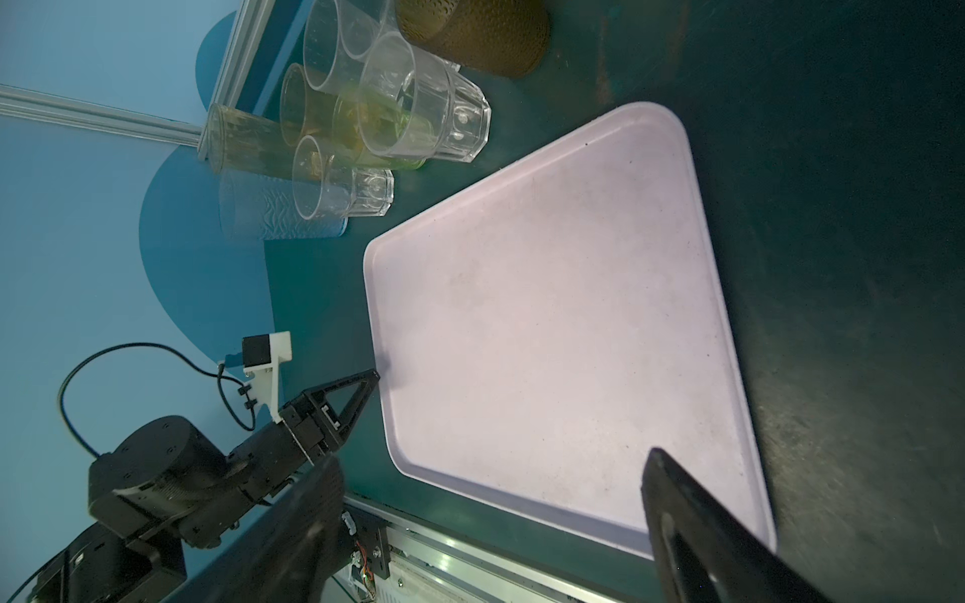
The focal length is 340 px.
what's the forward distance to the brown tumbler from the fingertips along the gripper's axis
A rough figure will do.
About 20 centimetres.
the move, not forward, that aims the claw at the brown tumbler? A rough figure will do.
Right by 1 centimetre, up by 12 centimetres.
